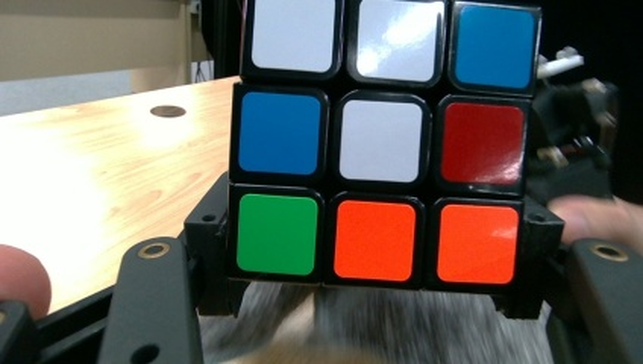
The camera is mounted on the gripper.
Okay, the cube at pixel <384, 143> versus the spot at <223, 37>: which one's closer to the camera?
It's the cube at pixel <384, 143>.
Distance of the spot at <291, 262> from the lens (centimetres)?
That's 7.3 centimetres.
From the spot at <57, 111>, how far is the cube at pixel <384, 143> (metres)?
~0.510 metres
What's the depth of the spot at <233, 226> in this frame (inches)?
The depth is 2.9 inches.
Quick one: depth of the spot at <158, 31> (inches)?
I'd estimate 64.4 inches.
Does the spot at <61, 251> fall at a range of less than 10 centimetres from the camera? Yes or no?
no
